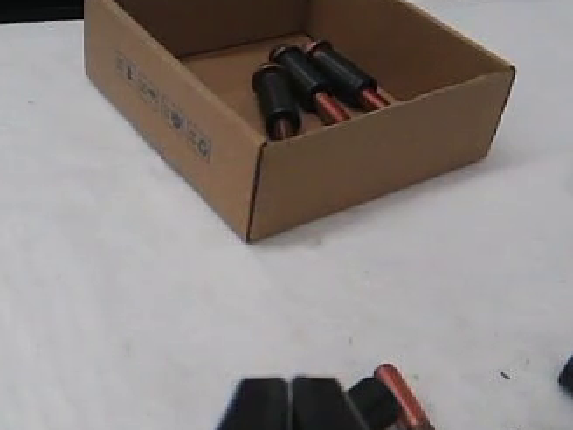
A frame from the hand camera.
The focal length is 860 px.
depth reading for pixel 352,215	0.371 m
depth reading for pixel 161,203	0.359 m
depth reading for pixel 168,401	0.279 m
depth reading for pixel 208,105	0.337 m
